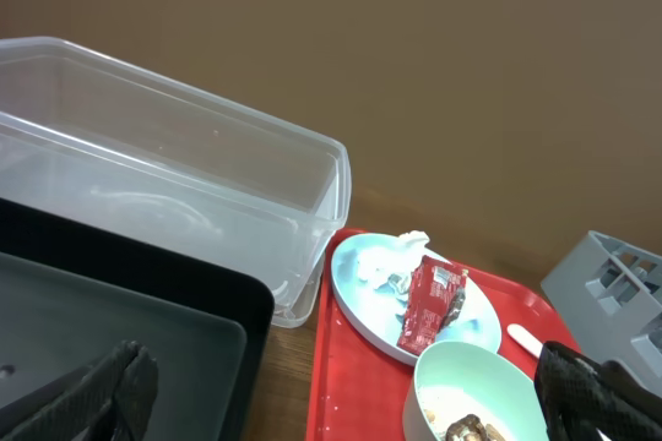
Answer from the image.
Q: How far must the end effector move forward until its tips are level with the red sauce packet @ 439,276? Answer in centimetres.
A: The gripper's remaining advance to be level with the red sauce packet @ 439,276 is 26.6 centimetres.
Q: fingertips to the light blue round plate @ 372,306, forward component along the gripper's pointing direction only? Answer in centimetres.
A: The forward distance from the fingertips along the approach axis to the light blue round plate @ 372,306 is 23.8 centimetres.
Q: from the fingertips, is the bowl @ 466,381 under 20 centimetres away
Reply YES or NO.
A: NO
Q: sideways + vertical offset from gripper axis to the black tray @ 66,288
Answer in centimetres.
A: The in-plane displacement from the gripper axis to the black tray @ 66,288 amounts to 19.7 centimetres left and 9.2 centimetres down.
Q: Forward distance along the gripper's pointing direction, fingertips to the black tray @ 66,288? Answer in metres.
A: Along the tool axis, the black tray @ 66,288 sits beyond the tool tip by 0.157 metres.
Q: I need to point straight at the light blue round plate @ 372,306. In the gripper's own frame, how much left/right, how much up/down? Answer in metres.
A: Aligning the claw with the light blue round plate @ 372,306 in the gripper's frame takes 0.024 metres right and 0.171 metres down.
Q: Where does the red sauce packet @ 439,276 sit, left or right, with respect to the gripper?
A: Relative to the gripper, the red sauce packet @ 439,276 is on the right.
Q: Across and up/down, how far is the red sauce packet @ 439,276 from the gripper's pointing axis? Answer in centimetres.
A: The in-plane displacement from the gripper axis to the red sauce packet @ 439,276 amounts to 9.3 centimetres right and 15.4 centimetres down.
